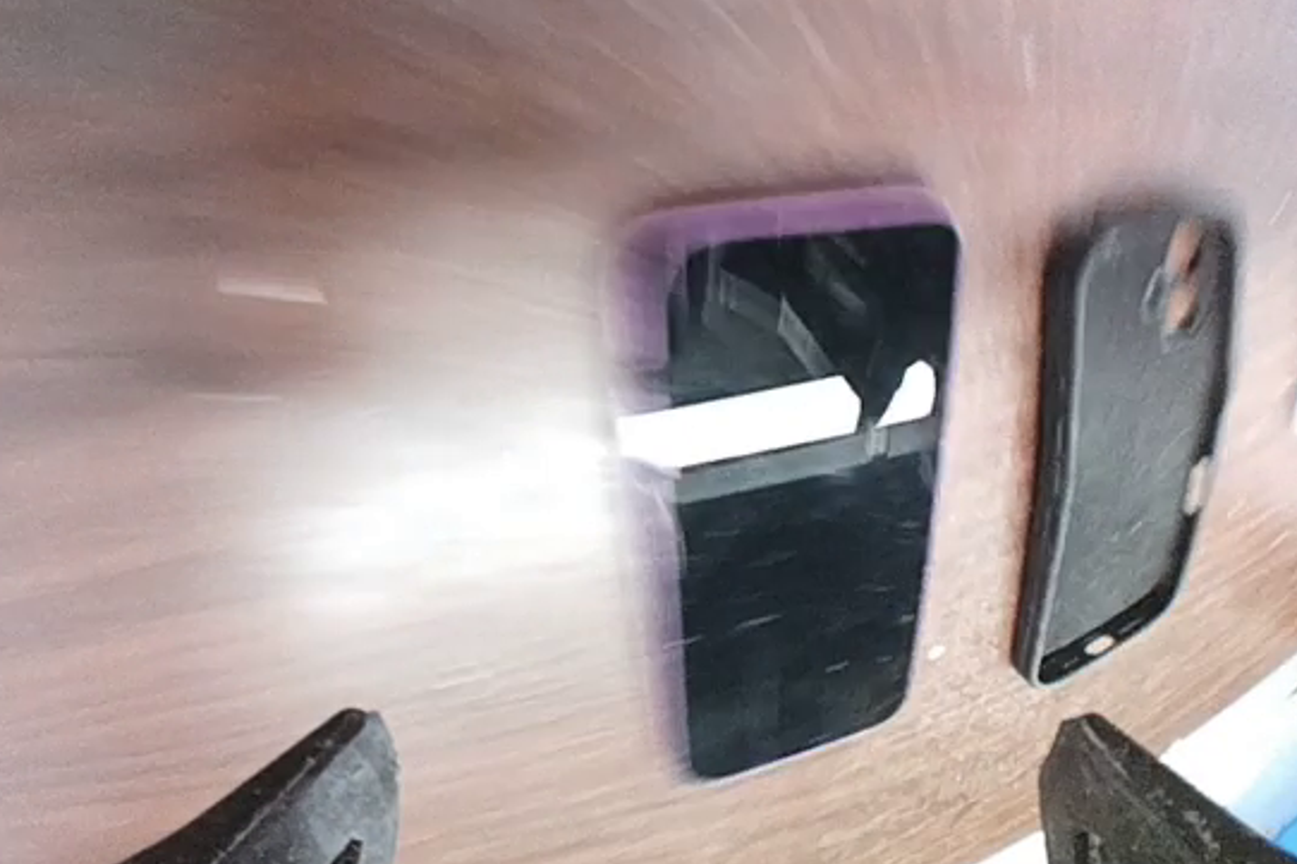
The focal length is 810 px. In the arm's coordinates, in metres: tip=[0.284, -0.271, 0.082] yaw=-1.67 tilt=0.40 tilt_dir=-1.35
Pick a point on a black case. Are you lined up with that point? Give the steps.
Black case: pixel (1135, 391)
Where the gripper would land: (579, 507)
Error right in the image: about 0.161 m
Error up in the image: about 0.005 m
Image right, in the arm's axes = (cos(yaw), sin(yaw)) = (cos(-1.67), sin(-1.67)) = (-0.099, -0.995)
Image up, in the arm's axes = (-sin(yaw), cos(yaw)) = (0.995, -0.099)
Move = error right * image right + error up * image up = 0.161 * (-0.099, -0.995) + 0.005 * (0.995, -0.099) = (-0.011, -0.161) m
New position = tip + move = (0.284, -0.271) + (-0.011, -0.161) = (0.273, -0.432) m
Length of the move = sqrt((-0.011)^2 + (-0.161)^2) = 0.161 m
Lined up (within 0.02 m)? 0.161 >= 0.02, so no
